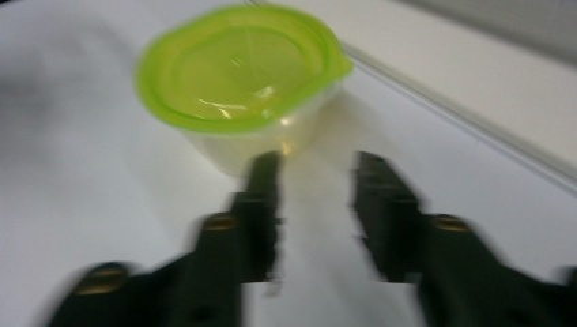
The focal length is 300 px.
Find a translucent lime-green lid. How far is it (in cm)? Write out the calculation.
Location: (229, 71)
Opposite edges: (153, 111), (324, 26)
Apparent size = √((324 − 153)² + (111 − 26)²) = 191 px
True size ≈ 9.8 cm
Depth = focal length × true size ÷ apparent size = 300 × 9.8 ÷ 191 = 15.4 cm
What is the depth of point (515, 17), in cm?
23.1
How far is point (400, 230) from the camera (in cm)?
7.5
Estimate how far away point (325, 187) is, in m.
0.173
